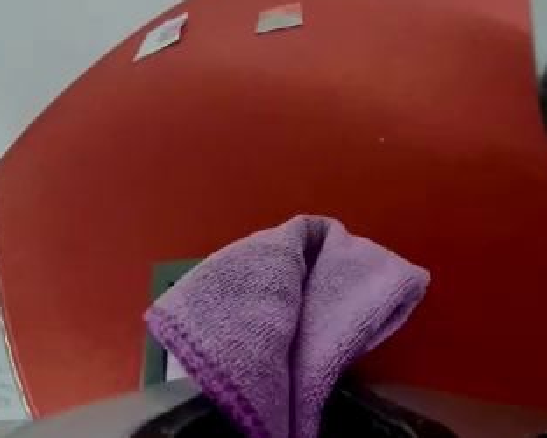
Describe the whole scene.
A folded purple cloth with a textured weave is at the bottom center, with dark gripper parts below it. Behind it is a large red surface with a curved edge, with two small flat pieces near the top and a partly hidden item with a dark greenish-grey border behind the cloth. Pale grey areas show at the upper left corner and along the bottom.
What's the depth of the cloth at (295, 323) in this frame?
8.9 cm.
For the spot at (383, 316) and the spot at (107, 93), whose distance to the camera is larger?
The spot at (107, 93).
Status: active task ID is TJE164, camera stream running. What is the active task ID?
The active task ID is TJE164.
What depth does the camera see the spot at (106, 270) at?
19.1 cm.
What's the depth to the spot at (525, 167)?
14.5 cm.
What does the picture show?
A close view of a bunched purple cloth above dark gripper parts, in front of a large red surface.
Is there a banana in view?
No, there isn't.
